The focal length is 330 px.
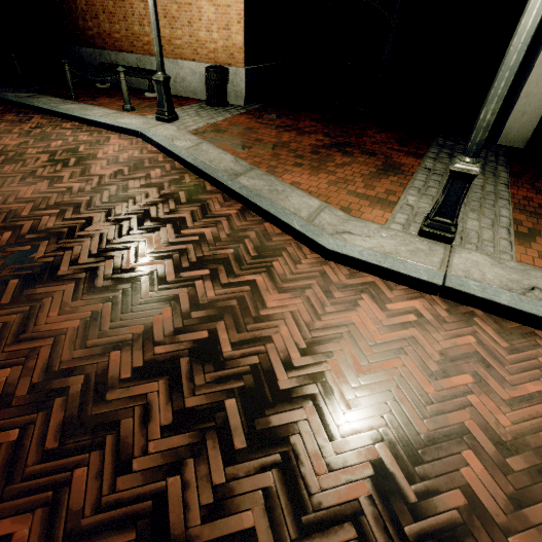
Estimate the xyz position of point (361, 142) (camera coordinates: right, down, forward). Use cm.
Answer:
(186, -265, 704)

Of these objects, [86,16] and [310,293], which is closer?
[310,293]

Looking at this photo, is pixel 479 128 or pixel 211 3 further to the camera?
pixel 211 3

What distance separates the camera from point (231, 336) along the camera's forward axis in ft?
8.98

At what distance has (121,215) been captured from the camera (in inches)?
167

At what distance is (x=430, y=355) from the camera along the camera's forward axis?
2.73 meters

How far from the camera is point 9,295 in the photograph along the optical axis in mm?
2944

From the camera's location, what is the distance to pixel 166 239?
12.7 feet

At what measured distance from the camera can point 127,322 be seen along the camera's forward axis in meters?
2.78

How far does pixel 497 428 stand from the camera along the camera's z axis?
88.6 inches

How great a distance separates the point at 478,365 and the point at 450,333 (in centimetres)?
35

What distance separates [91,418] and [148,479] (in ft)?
1.96

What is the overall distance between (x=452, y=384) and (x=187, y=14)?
1023 centimetres

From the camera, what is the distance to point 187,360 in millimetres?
2511

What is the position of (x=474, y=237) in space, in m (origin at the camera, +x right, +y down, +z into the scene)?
(2.45, -0.40, 4.08)

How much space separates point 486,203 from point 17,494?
5939 mm

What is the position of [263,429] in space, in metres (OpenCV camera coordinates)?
(-0.05, 1.05, 2.12)

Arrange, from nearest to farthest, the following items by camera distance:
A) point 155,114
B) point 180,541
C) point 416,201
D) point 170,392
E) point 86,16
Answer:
point 180,541 < point 170,392 < point 416,201 < point 155,114 < point 86,16

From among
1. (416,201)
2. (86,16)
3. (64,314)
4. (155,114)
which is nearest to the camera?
(64,314)

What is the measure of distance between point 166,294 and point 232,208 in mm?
1913

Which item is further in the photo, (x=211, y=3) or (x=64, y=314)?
(x=211, y=3)

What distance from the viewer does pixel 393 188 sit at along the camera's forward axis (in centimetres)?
518

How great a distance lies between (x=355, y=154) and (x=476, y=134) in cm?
316
